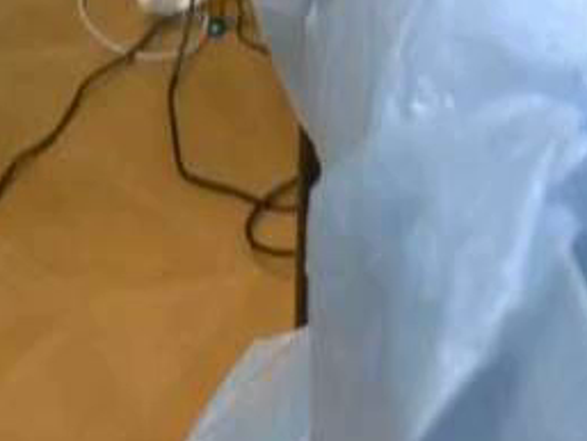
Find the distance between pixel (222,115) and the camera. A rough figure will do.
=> 1.08 m
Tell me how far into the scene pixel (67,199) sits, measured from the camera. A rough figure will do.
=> 0.98 m
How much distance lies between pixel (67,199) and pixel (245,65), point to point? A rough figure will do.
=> 0.31 m
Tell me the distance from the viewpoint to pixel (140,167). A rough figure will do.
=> 1.01 m
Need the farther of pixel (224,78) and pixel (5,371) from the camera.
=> pixel (224,78)
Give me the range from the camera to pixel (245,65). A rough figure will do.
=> 1.14 m
